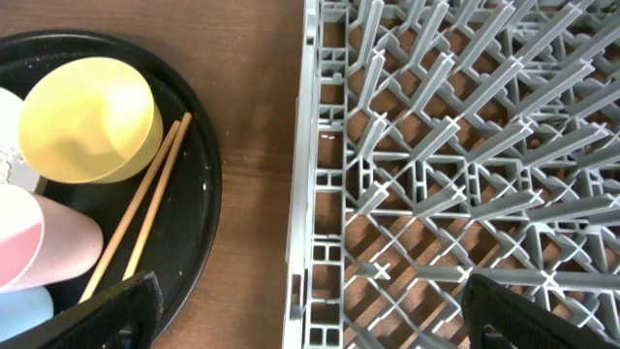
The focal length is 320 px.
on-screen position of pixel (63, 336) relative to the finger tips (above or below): below
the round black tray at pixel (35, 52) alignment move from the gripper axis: left: 11.9 inches and up: 2.0 inches
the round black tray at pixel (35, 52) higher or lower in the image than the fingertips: higher
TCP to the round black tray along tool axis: 11.6 inches
